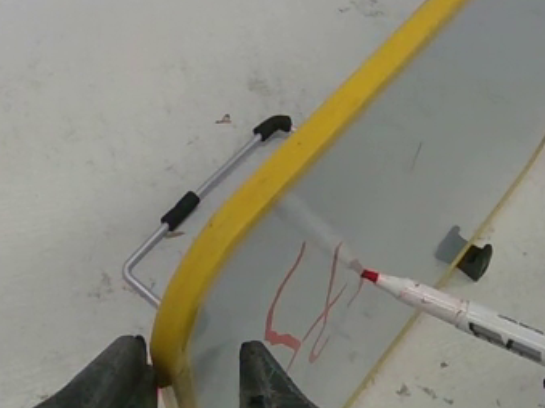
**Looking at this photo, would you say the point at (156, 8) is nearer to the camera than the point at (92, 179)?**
No.

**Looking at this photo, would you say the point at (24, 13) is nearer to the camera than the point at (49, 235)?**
No.

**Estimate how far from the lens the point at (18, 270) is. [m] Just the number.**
0.388

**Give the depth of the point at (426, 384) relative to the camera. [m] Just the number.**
0.424

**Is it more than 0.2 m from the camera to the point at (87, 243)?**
Yes.

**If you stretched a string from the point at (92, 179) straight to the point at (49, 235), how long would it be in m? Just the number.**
0.046

